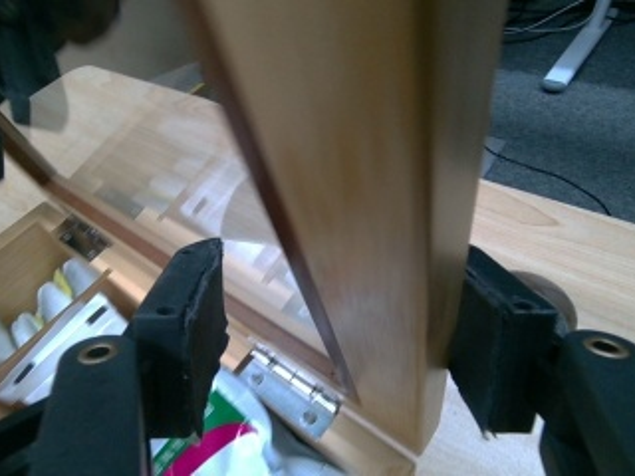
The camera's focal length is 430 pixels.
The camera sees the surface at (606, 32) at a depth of sixty-one inches.
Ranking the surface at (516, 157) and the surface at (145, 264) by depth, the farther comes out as the surface at (516, 157).
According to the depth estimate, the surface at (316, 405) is six inches from the camera.
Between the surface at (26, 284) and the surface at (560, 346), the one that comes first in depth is the surface at (560, 346).
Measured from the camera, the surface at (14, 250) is nine inches away.
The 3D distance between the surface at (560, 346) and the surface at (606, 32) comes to seventy-five inches.
